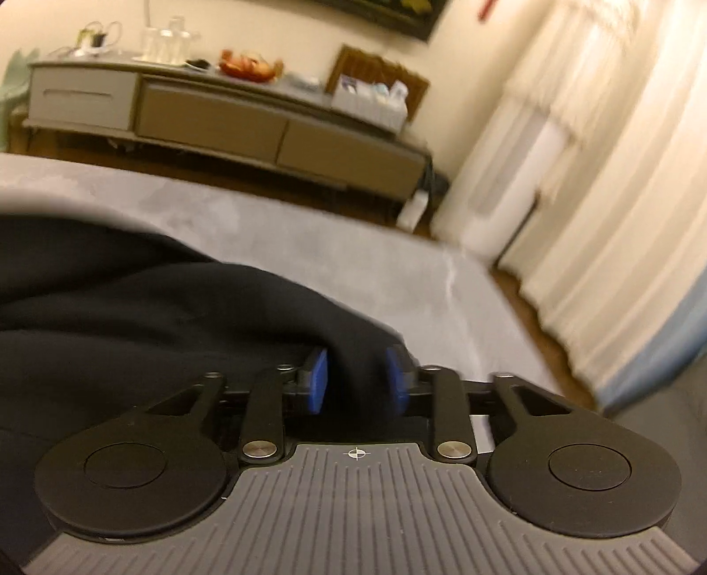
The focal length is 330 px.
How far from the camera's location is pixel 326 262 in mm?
302

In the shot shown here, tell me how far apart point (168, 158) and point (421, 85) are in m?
1.166

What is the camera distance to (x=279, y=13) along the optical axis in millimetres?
1022

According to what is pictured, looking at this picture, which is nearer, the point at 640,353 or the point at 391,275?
the point at 391,275

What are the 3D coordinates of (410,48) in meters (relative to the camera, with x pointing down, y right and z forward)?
(-1.105, 0.241, 1.223)

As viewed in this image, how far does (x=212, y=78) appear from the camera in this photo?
94.7cm

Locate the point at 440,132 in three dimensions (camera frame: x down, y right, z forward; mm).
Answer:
(-804, 419, 1530)

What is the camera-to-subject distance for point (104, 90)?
0.789 m

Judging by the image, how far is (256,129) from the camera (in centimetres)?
103.0

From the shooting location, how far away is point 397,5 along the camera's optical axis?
1011 mm

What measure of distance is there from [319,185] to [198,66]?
0.757 m

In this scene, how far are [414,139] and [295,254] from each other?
1.328m

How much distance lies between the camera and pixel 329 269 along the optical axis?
29.7 cm

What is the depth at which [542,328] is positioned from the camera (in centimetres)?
142.8

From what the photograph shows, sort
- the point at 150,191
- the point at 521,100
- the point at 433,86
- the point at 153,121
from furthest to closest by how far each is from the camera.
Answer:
the point at 433,86, the point at 521,100, the point at 153,121, the point at 150,191

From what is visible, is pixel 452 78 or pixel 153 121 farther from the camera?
pixel 452 78

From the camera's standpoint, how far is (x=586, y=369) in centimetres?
118.1

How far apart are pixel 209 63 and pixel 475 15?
1249 mm

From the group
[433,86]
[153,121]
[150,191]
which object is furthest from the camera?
[433,86]

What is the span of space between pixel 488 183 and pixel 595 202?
0.515 meters

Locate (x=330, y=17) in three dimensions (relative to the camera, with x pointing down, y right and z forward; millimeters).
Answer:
(-1172, -119, 1079)

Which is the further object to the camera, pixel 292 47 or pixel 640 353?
pixel 292 47

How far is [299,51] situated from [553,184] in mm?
1291
